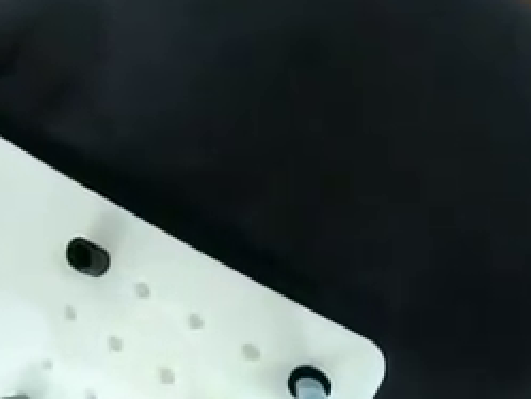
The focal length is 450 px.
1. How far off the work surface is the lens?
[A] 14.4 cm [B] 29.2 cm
A
